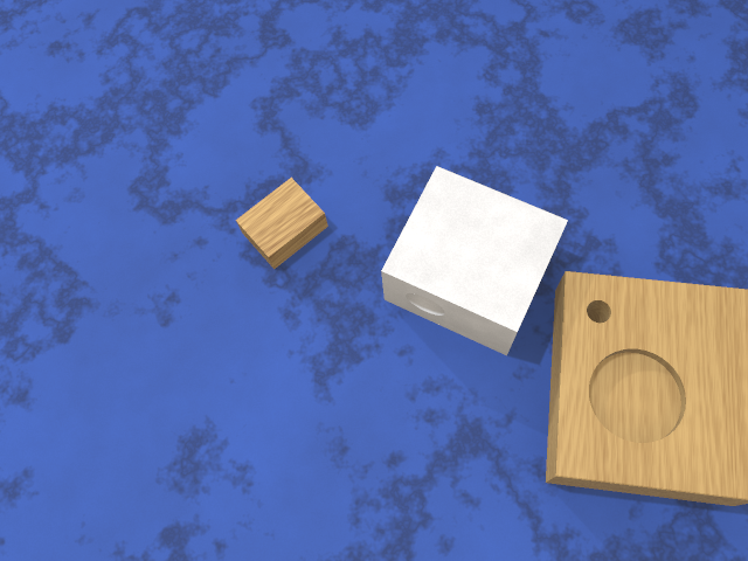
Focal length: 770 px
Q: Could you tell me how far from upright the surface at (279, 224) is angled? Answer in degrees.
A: 90
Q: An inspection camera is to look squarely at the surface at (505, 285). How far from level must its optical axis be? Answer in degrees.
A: 90
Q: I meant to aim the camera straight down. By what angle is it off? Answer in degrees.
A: 20
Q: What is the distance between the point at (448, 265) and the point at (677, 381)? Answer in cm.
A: 12
